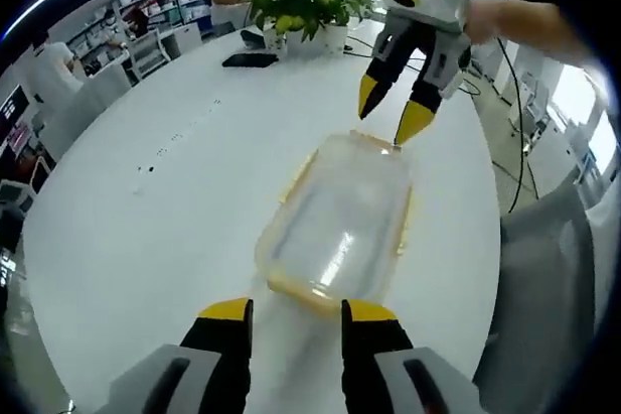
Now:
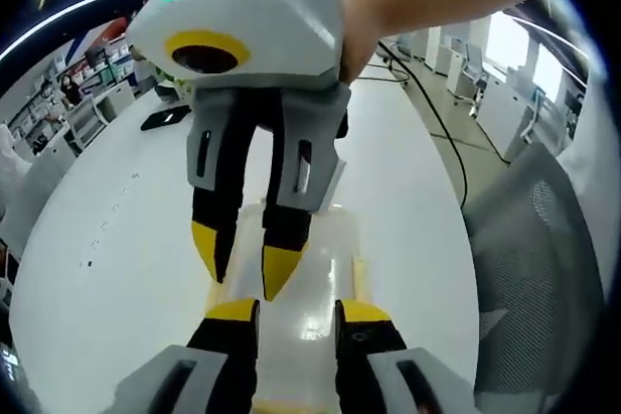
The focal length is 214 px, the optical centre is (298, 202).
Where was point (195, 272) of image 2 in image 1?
[274, 194]
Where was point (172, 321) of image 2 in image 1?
[237, 234]
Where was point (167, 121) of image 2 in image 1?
[252, 64]
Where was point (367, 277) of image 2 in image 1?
[421, 238]
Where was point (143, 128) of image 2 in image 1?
[225, 64]
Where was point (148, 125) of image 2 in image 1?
[230, 63]
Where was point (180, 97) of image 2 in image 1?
[267, 46]
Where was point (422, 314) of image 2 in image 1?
[454, 285]
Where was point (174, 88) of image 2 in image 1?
[263, 36]
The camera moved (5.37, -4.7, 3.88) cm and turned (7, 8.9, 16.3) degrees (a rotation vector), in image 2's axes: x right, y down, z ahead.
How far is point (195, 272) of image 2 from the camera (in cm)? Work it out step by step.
Same point in image 1: (274, 194)
Lens distortion: too large to triangulate
Depth by eye ≈ 22.6 cm
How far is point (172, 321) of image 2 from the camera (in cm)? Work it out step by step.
Same point in image 1: (237, 234)
Lens distortion: too large to triangulate
Depth by eye ≈ 18.5 cm
